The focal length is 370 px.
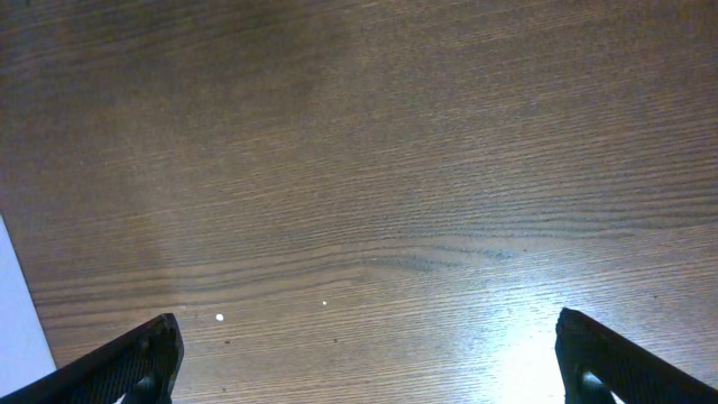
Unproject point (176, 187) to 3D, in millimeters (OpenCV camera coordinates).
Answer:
(-120, -8, 243)

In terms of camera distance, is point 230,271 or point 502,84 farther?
point 230,271

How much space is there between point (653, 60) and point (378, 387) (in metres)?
0.27

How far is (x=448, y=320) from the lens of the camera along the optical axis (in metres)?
0.24

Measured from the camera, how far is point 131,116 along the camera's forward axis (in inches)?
9.43

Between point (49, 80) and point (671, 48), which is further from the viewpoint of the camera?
point (49, 80)

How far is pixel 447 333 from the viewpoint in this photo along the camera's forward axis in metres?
0.24

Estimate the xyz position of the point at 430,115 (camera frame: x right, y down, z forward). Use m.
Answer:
(0.046, -0.053, 0.226)

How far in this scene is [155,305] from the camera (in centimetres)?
25.5

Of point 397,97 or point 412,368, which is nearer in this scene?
point 397,97

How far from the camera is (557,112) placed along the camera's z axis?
221mm

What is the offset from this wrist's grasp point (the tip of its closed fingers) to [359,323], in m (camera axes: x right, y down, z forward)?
(0.003, 0.048, 0.151)

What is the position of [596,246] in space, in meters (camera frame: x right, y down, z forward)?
(0.152, 0.029, 0.228)

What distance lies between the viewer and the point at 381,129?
9.02 inches

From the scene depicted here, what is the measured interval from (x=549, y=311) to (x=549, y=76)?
0.486 ft

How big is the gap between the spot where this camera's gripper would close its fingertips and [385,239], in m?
0.14

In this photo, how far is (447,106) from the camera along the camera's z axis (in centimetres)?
22.5

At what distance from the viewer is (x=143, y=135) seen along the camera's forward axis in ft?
0.79

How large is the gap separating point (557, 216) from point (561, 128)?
54 millimetres

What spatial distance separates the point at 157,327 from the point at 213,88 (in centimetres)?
18.6

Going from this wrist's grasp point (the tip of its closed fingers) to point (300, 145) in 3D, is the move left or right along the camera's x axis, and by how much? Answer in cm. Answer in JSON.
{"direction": "left", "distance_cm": 3.5}

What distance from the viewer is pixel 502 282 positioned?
23.5 centimetres

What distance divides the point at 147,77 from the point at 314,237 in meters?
0.15

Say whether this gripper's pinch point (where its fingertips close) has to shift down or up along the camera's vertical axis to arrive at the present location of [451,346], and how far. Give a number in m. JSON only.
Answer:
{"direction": "down", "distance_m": 0.063}

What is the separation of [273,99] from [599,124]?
20.2cm
